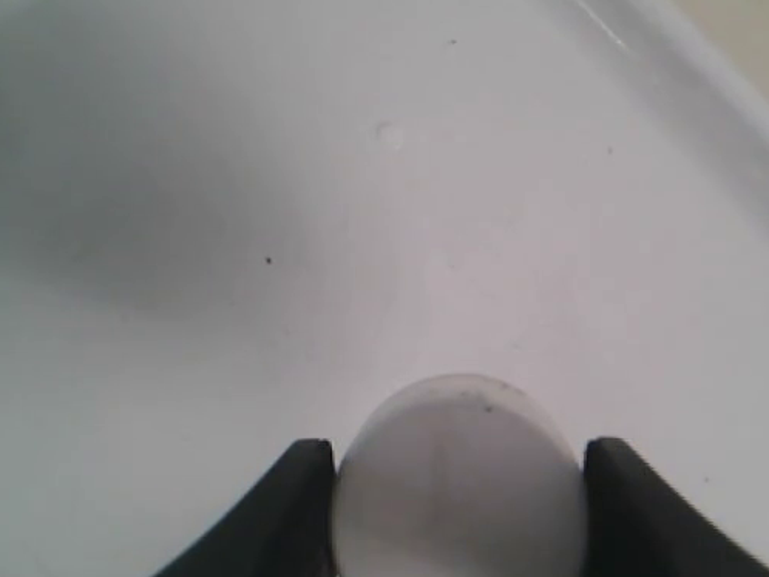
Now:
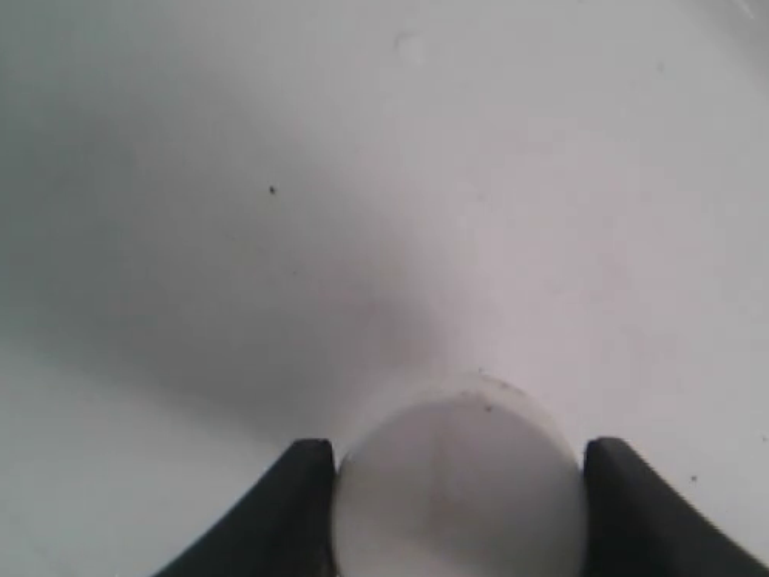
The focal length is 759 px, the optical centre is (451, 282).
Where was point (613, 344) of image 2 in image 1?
[573, 394]
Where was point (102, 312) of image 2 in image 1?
[116, 370]
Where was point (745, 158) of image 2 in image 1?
[686, 228]
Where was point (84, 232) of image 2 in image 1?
[101, 298]
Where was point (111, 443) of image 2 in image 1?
[122, 488]
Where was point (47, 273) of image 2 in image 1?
[67, 336]
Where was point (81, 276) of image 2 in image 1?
[97, 338]
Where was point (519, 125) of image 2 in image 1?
[487, 201]
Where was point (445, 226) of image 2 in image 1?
[422, 289]
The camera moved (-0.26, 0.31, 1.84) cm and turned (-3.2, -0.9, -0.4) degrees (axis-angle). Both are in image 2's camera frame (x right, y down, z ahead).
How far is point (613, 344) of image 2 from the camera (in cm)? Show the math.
In image 1: (573, 394)
Lens distortion: small
With the camera's turn undone = (573, 394) rotated by (3.2, 0.9, 0.4) degrees = (584, 352)
Parallax in x = 584 - 613 = -29 px
Pixels from centre = 584 - 451 = 133 px
Depth = (focal length × move right - pixels from centre × move ahead) / parallax = (759 × (-0.26) - 133 × 1.84) / (-29) = (-197.34 - 244.72) / (-29) = -442.06 / (-29) = 15.2 cm
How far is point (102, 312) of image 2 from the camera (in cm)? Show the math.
In image 1: (116, 370)
Lens distortion: small
With the camera's turn undone = (116, 370) rotated by (3.2, 0.9, 0.4) degrees = (131, 325)
Parallax in x = 131 - 102 = 29 px
Pixels from centre = 131 - 451 = -320 px
Depth = (focal length × move right - pixels from centre × move ahead) / parallax = (759 × (-0.26) - (-320) × 1.84) / 29 = (-197.34 - (-588.8)) / 29 = 391.46 / 29 = 13.5 cm
